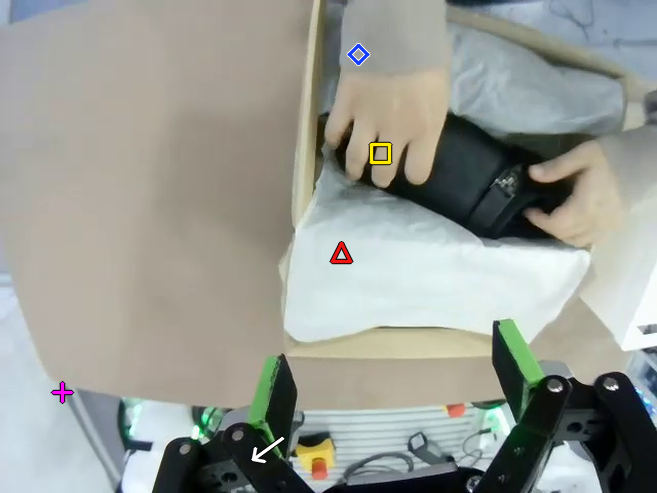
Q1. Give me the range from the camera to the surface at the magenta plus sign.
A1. About 161.2 cm.

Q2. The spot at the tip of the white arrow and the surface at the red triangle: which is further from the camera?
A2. The surface at the red triangle.

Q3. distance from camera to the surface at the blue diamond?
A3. About 24.2 cm.

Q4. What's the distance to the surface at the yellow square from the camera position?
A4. About 29.2 cm.

